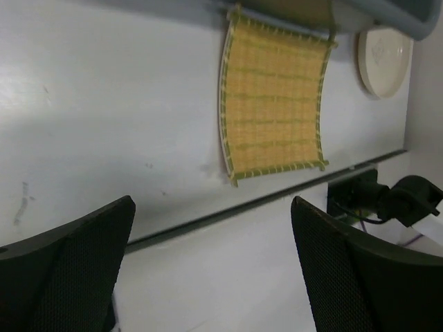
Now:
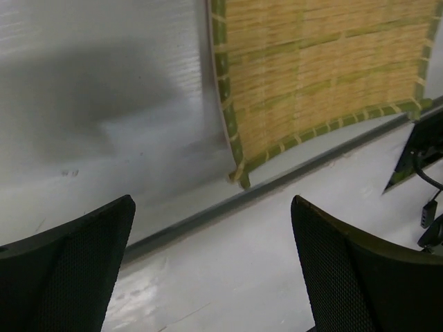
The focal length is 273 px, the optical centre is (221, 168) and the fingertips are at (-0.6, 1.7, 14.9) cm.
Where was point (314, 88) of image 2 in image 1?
[265, 144]
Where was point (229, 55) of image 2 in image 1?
[226, 119]
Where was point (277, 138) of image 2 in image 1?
[249, 167]
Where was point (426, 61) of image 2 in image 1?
[319, 141]
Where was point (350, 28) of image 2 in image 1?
[277, 119]
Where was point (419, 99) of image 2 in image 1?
[322, 160]
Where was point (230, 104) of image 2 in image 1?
[226, 141]
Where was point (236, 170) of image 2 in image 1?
[230, 174]
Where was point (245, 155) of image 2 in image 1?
[234, 169]
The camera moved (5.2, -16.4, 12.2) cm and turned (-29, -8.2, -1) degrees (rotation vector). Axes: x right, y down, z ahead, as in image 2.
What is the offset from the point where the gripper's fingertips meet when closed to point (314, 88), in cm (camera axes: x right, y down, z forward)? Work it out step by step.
Match in image 1: (265, 144)
Lens distortion: small
Without the rotation = (265, 144) rotated by (29, 8.2, 1) degrees = (323, -20)
Shift in y = -20 - 88 = -108 px
Pixels from centre = -20 - 168 = -188 px
Depth = (focal length * move down - pixels from centre * move ahead) / shift = (273 * (-16.4) - (-188) * 12.2) / (-108) = (-4477.2 - (-2293.6)) / (-108) = -2183.6 / (-108) = 20.2 cm
Right of the camera = (x - centre x) * depth / focal length = (314 - 221) * 20.2 / 273 = 6.9 cm
Down from the camera = (y - centre y) * depth / focal length = (88 - 168) * 20.2 / 273 = -5.9 cm
Offset = (right, down, depth) - fingertips = (6.9, -5.9, 20.2) - (-0.6, 1.7, 14.9) = (7.5, -7.6, 5.3) cm
Between the fingers? no
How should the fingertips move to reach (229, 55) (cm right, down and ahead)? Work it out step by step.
Match in image 1: (226, 119)
Lens distortion: small
Without the rotation = (226, 119) rotated by (29, 8.2, 1) degrees = (276, -57)
Shift in y = -57 - 55 = -112 px
Pixels from centre = -57 - 168 = -225 px
Depth = (focal length * move down - pixels from centre * move ahead) / shift = (273 * (-16.4) - (-225) * 12.2) / (-112) = (-4477.2 - (-2745)) / (-112) = -1732.2 / (-112) = 15.5 cm
Right of the camera = (x - centre x) * depth / focal length = (229 - 221) * 15.5 / 273 = 0.5 cm
Down from the camera = (y - centre y) * depth / focal length = (55 - 168) * 15.5 / 273 = -6.4 cm
Offset = (right, down, depth) - fingertips = (0.5, -6.4, 15.5) - (-0.6, 1.7, 14.9) = (1.1, -8.1, 0.6) cm
Between the fingers? no
